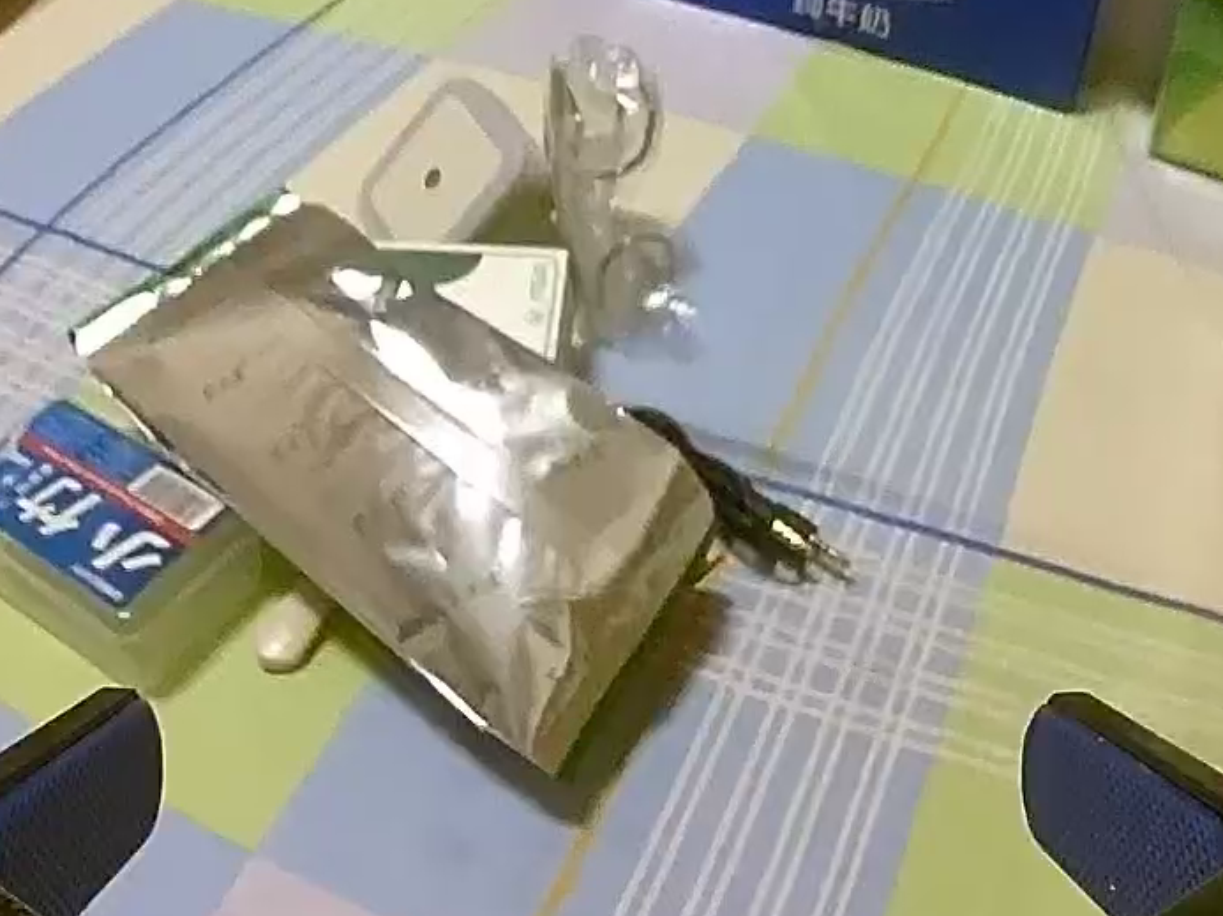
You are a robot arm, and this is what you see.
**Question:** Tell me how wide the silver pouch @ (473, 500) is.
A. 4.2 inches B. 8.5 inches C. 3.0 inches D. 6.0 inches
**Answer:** C

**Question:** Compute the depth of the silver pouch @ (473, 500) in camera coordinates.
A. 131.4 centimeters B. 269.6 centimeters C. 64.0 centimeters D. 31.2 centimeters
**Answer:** D

